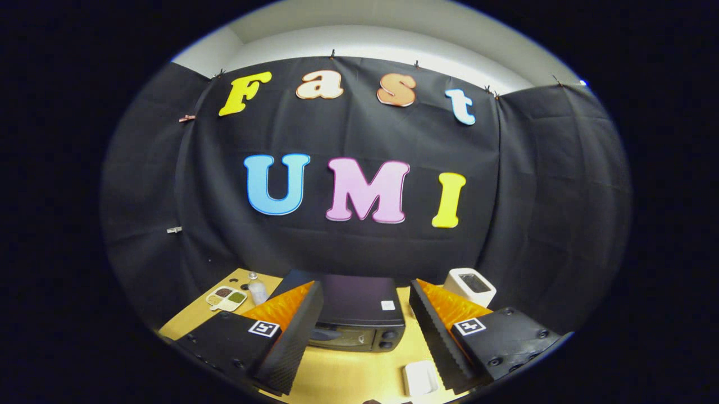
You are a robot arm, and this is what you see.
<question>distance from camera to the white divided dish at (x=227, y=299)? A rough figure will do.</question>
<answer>45 cm, roughly.</answer>
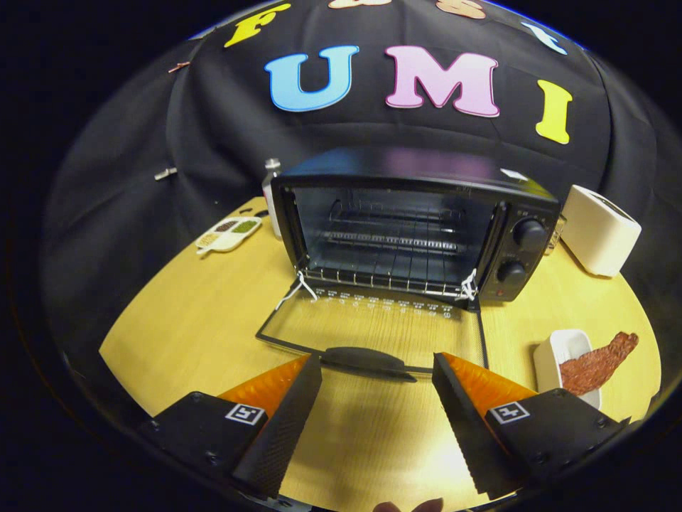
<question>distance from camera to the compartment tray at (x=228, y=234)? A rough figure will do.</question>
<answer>53 cm, roughly.</answer>
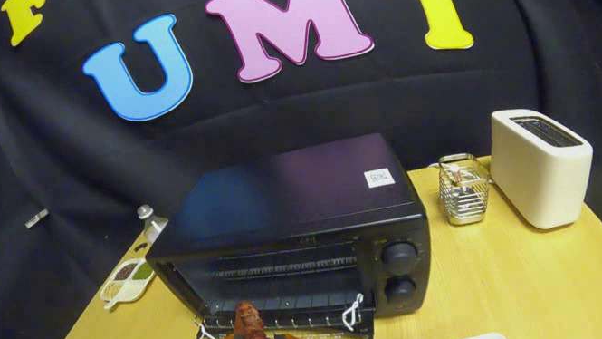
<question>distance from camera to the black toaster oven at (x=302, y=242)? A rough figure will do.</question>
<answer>27 cm, roughly.</answer>
